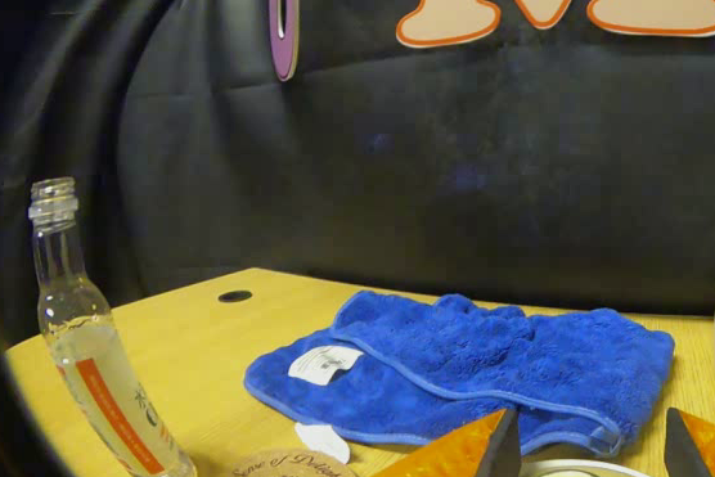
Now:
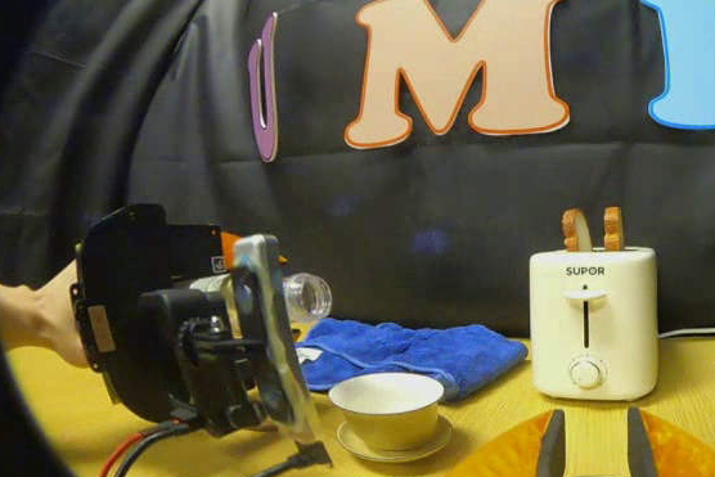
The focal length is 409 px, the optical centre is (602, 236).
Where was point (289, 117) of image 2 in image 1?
[317, 20]
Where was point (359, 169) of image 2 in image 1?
[415, 77]
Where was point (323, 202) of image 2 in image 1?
[360, 128]
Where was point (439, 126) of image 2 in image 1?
[542, 18]
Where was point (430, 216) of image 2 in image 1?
[522, 145]
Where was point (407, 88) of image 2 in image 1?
out of view
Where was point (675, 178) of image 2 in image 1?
out of view
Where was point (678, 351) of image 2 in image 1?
out of view
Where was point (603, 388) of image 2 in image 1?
out of view
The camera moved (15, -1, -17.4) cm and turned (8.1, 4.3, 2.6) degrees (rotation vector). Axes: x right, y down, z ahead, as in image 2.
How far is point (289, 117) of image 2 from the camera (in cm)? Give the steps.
In image 1: (317, 20)
Lens distortion: too large to triangulate
Depth ≈ 58.0 cm
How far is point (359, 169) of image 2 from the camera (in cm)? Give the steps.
In image 1: (415, 77)
Lens distortion: too large to triangulate
Depth ≈ 59.7 cm
